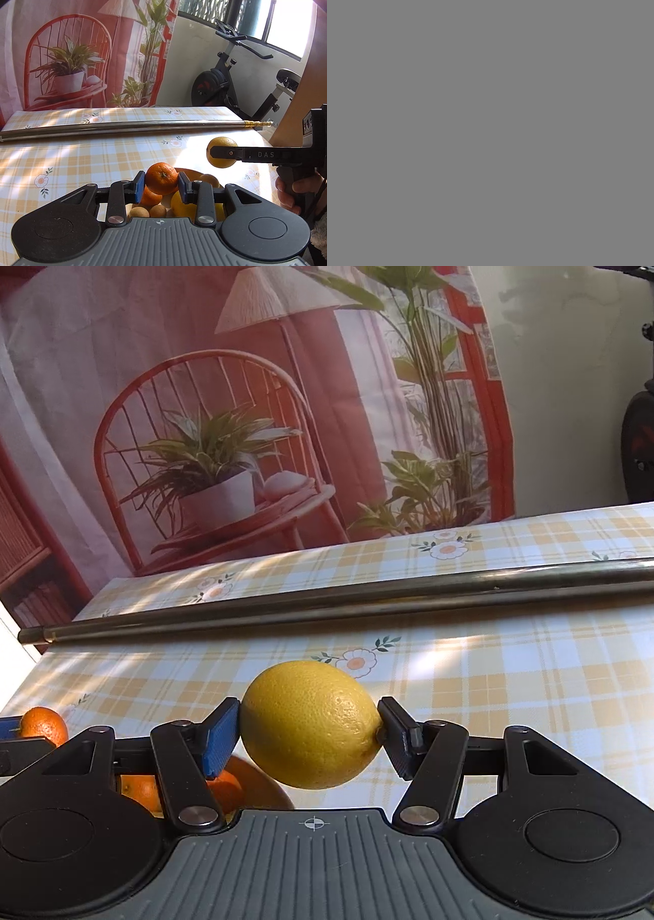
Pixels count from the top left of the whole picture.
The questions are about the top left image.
> I'd like the distance from the camera to the exercise bike @ (212,88). Measure in millimetres. Tell me briefly.
1231 mm or so.
> what is distance of the long metal pole @ (122,128) to the camera
Measure in millimetres. Answer in a sentence.
It's 355 mm away.
> From this vantage point, how far off is the point at (191,157)? Measure in millimetres. Tell me briefly.
352 mm.
> Find the distance between the point at (260,70) and the camera. Measure in millimetres. Tell me briefly.
About 1025 mm.
> distance from camera to the mandarin @ (161,178)? Measure in millimetres. Tell me briefly.
Somewhere near 132 mm.
> closer to camera: the point at (120,160) or the point at (233,54)? Answer in a sentence.
The point at (120,160) is nearer.
